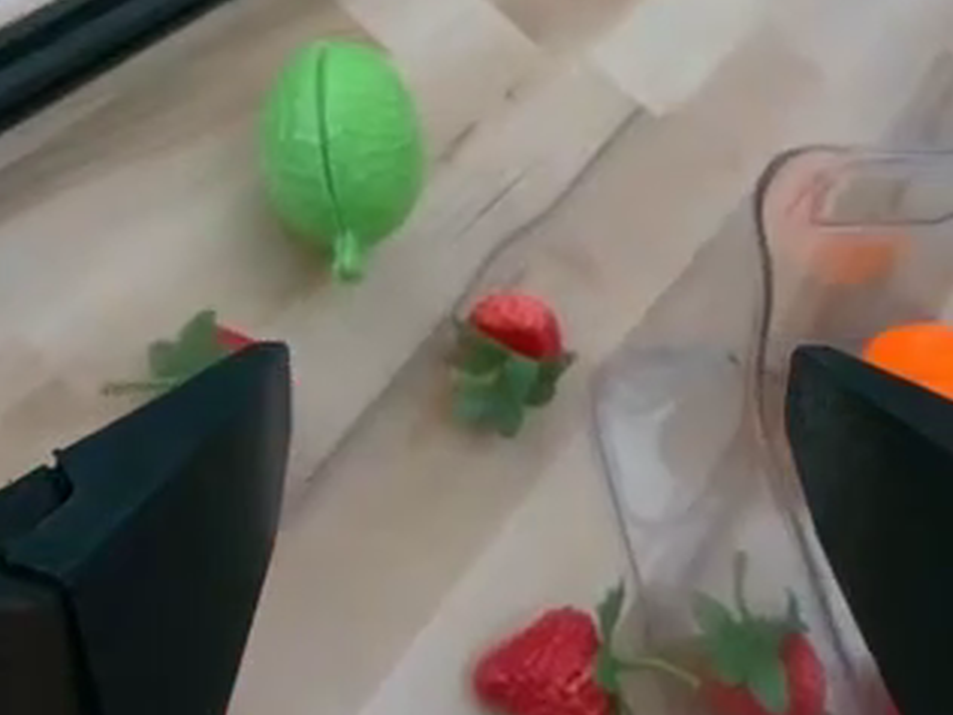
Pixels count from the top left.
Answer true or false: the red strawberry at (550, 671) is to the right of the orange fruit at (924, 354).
false
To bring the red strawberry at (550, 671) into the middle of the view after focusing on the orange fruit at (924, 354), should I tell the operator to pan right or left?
left
